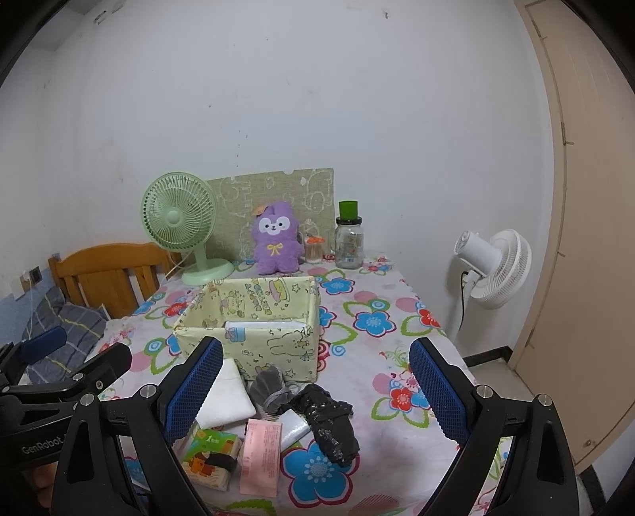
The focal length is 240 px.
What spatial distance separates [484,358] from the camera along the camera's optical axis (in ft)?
3.566

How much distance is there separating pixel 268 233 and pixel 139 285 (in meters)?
0.621

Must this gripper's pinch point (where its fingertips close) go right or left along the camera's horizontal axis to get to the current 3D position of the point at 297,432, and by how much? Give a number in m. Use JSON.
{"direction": "left", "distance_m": 0.022}

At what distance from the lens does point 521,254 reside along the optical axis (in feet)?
1.758

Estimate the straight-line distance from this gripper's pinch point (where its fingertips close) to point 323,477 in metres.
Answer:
0.185

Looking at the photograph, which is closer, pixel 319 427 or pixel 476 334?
pixel 319 427

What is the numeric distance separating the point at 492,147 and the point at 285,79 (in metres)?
0.781

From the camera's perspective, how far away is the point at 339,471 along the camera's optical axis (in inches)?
7.56

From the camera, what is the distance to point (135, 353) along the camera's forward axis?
14.30 inches

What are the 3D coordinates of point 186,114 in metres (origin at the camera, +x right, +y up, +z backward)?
(-0.425, 0.519, -0.600)

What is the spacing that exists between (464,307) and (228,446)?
81.2 cm

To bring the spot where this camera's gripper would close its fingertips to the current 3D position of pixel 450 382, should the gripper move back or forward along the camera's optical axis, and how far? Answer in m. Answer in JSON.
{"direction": "back", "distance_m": 0.056}

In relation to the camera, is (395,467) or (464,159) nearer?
(395,467)

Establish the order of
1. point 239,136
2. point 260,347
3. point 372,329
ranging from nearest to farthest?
point 260,347 < point 372,329 < point 239,136

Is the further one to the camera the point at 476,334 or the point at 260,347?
the point at 476,334

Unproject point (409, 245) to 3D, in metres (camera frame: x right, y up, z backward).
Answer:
(0.330, 0.093, -0.809)

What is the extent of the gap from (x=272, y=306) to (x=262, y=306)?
0.018 meters

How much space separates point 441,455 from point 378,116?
0.830 metres

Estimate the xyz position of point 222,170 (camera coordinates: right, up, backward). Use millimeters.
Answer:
(-298, 323, -692)

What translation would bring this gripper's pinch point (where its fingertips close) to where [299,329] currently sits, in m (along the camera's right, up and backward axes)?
(-0.019, -0.031, -0.152)

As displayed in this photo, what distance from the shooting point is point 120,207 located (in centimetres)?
69.6

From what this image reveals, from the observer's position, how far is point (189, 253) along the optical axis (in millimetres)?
790

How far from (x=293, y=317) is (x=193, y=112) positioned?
28.48 inches

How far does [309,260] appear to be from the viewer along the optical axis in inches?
29.11

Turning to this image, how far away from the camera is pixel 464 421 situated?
5.7cm

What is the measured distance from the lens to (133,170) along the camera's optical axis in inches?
25.66

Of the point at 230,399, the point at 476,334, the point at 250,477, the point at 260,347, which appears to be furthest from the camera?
the point at 476,334
